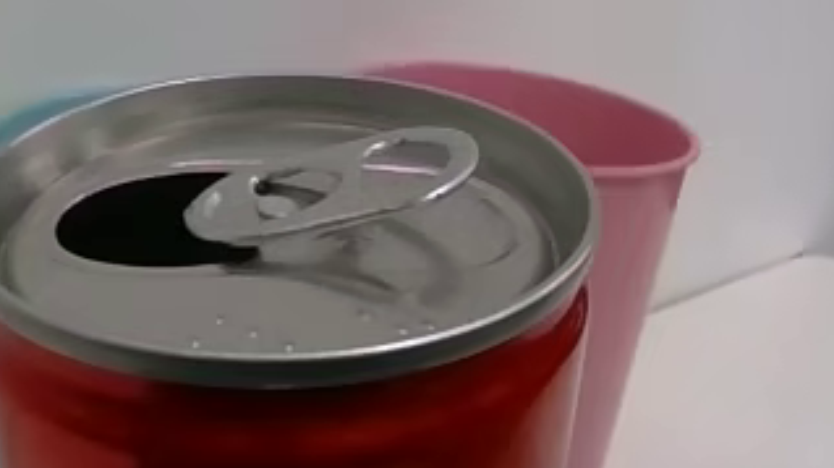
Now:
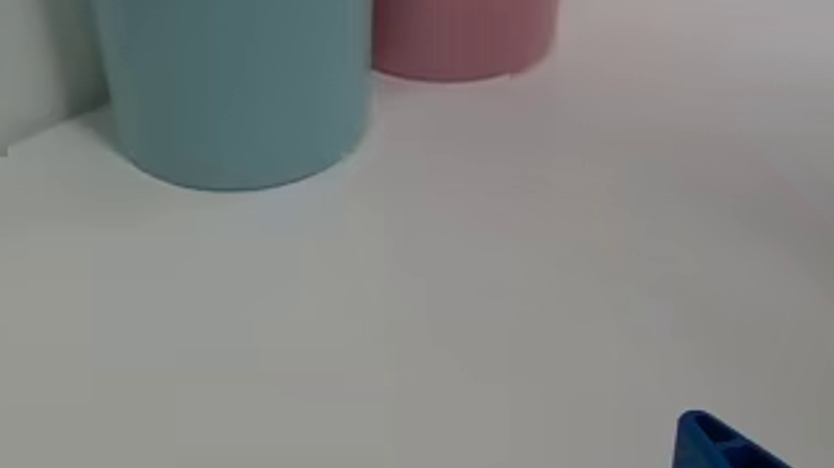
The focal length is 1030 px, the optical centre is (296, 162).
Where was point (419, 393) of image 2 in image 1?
out of view
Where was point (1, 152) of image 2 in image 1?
out of view
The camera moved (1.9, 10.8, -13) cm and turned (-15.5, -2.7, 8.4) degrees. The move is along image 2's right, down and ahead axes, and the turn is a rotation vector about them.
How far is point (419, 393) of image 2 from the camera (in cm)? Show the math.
Match in image 1: out of view, so can't triangulate
Estimated depth ≈ 43.8 cm
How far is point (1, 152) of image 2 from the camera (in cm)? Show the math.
Match in image 1: out of view, so can't triangulate
Estimated depth ≈ 61.4 cm
